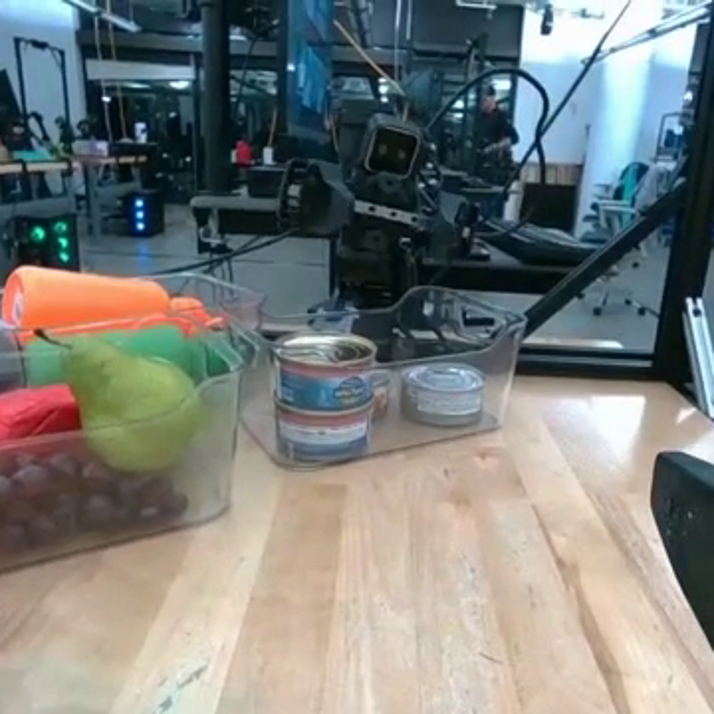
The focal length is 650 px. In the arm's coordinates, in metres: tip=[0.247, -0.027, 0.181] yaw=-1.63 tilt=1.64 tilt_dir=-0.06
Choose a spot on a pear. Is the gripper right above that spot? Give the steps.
Pear: at (141, 397)
Where the gripper would land: below the image
Gap right in the image ≈ -0.168 m
Gap up in the image ≈ 0.272 m
Image right, in the arm's axes = (cos(yaw), sin(yaw)) = (cos(-1.63), sin(-1.63)) = (-0.059, -0.998)
Image up, in the arm's axes = (-sin(yaw), cos(yaw)) = (0.998, -0.059)
Move = gap right * image right + gap up * image up = -0.168 * (-0.059, -0.998) + 0.272 * (0.998, -0.059) = (0.281, 0.152) m
Goal = tip + move = (0.247, -0.027) + (0.281, 0.152) = (0.528, 0.125) m
Distance to move = sqrt(0.281^2 + 0.152^2) = 0.319 m
Lined up (within 0.02 m)? 0.319 >= 0.02, so no
